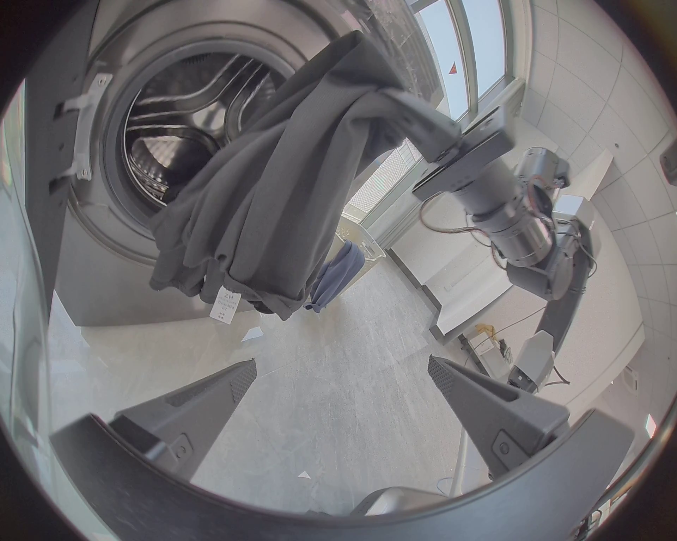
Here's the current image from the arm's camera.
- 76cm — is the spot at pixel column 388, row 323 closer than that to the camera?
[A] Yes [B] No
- B
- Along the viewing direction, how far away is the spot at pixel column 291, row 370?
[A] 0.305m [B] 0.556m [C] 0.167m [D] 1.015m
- B
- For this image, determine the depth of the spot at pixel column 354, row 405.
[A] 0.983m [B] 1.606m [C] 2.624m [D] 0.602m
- D
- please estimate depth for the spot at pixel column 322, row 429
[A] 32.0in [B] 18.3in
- B
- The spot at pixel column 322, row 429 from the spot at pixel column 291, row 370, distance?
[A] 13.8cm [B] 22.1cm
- B
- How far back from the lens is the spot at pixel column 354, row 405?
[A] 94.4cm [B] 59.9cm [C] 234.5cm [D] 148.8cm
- B
